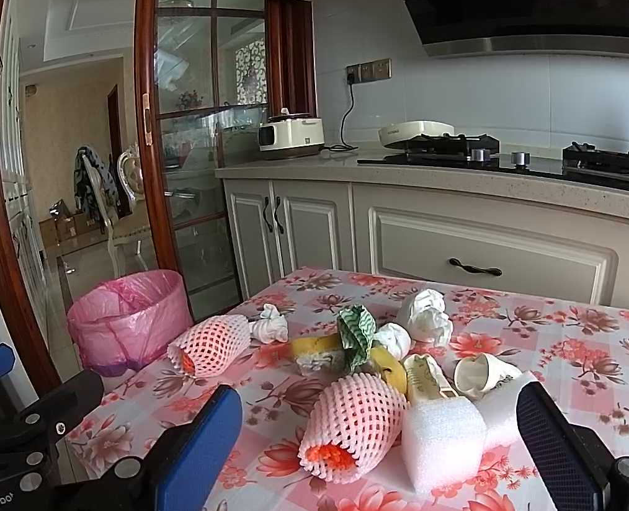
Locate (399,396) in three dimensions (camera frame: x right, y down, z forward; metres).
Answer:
(0.082, 0.140, 0.355)

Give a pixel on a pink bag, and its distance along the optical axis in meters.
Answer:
(129, 317), 0.543 meters

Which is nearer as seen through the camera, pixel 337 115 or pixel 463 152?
pixel 463 152

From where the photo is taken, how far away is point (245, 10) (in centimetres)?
163.1

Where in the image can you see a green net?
(358, 335)

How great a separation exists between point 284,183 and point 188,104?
74.7 centimetres

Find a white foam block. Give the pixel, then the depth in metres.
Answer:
[441,436], 0.271 metres

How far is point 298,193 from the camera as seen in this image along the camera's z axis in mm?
1209

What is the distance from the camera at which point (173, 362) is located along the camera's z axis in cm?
51.2

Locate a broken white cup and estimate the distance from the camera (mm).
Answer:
[479,374], 364 mm

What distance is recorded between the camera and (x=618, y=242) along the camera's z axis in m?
0.521

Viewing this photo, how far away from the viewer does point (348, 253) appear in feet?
3.637

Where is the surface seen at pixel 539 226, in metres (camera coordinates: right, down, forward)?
(0.429, -0.065, 0.643)

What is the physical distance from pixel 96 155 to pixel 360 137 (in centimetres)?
206.6

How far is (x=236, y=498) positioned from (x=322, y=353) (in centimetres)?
20.5

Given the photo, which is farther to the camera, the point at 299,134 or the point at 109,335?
the point at 299,134

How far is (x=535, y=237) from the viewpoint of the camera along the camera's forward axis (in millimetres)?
661

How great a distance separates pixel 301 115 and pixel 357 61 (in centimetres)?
37.4

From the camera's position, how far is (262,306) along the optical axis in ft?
2.306

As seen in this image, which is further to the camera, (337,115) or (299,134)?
(337,115)

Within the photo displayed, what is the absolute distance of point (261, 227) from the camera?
144.7 centimetres
